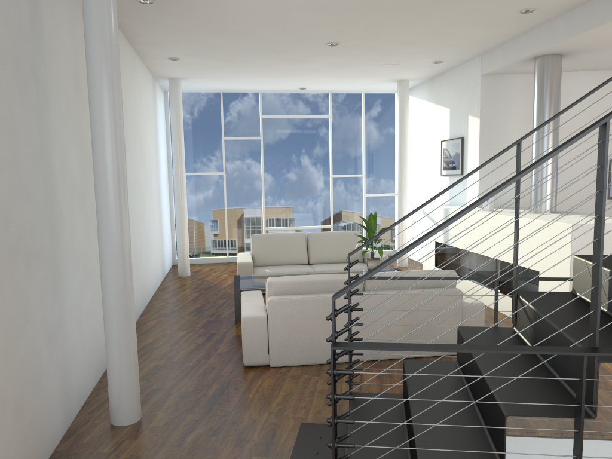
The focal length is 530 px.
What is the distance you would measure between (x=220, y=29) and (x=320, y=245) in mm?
2617

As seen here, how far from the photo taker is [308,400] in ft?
9.35

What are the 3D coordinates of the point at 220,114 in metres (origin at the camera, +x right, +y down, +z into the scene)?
(-1.20, -1.82, 7.47)

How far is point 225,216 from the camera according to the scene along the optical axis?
7.62m

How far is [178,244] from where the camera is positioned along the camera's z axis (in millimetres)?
6574

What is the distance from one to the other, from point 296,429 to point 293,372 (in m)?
0.76

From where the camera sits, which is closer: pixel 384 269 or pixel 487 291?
pixel 487 291

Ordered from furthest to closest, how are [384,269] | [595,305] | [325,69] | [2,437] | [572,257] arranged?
[325,69] → [384,269] → [572,257] → [2,437] → [595,305]

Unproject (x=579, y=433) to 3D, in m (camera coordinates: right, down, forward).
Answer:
(0.75, 0.52, 1.46)

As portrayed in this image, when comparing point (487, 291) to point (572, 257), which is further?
point (487, 291)

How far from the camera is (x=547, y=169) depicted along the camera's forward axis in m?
4.64

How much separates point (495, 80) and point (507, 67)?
1.24ft

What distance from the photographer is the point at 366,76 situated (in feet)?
21.2

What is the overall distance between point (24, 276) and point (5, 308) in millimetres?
212

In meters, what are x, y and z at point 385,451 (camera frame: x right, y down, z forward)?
(0.30, 0.78, 1.99)

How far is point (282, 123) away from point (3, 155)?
19.3 ft

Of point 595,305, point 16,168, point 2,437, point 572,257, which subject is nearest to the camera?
point 595,305

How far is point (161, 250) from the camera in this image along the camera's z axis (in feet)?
20.8

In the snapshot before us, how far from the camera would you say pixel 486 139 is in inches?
216

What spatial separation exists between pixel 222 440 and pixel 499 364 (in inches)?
50.8

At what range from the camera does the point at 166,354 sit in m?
3.65

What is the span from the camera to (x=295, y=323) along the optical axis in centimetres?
334

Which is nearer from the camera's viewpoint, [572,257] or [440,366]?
[440,366]
